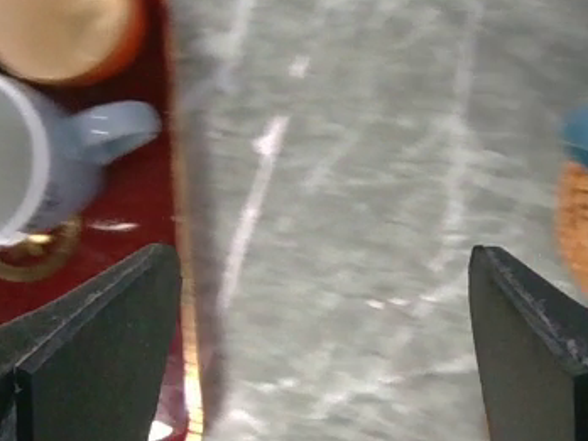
How far does the camera sit from the point at (53, 119) in millimeters?
Answer: 281 millimetres
How far does the camera sit from the point at (271, 392) in millimeters?
Answer: 356 millimetres
How far does the camera sit from the point at (92, 374) in millimeters?
Answer: 106 millimetres
How far does the camera sit from the point at (411, 4) in millimeters?
Answer: 337 millimetres
How far does the camera sit from the point at (183, 59) in millimeters?
Answer: 353 millimetres
